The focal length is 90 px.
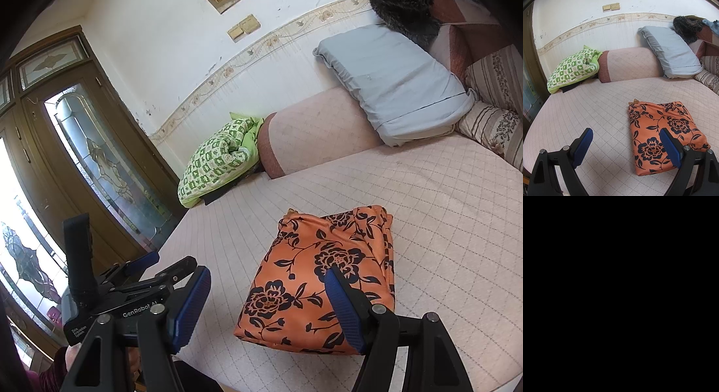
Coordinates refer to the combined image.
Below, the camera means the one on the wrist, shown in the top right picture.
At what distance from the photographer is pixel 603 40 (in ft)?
2.668

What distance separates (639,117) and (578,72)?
1.672 ft

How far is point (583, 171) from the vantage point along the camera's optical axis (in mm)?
212

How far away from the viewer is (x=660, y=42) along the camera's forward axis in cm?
55.4

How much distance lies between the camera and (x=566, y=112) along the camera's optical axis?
0.480 metres

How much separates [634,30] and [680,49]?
491 mm

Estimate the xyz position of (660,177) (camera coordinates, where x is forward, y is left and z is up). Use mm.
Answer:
(172, -108, -223)

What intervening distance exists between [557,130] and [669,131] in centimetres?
49.0

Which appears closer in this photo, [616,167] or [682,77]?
[616,167]

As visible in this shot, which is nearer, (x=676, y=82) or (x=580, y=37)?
(x=676, y=82)

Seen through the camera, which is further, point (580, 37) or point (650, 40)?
point (580, 37)

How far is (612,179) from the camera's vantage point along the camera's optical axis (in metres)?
0.190

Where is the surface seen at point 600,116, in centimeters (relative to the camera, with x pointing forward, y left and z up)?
(41.6, 9.4, -8.5)

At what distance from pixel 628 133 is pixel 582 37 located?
39.84 inches

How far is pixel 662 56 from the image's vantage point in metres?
0.540

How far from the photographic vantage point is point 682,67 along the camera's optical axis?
1.672ft

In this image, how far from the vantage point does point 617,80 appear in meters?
0.715
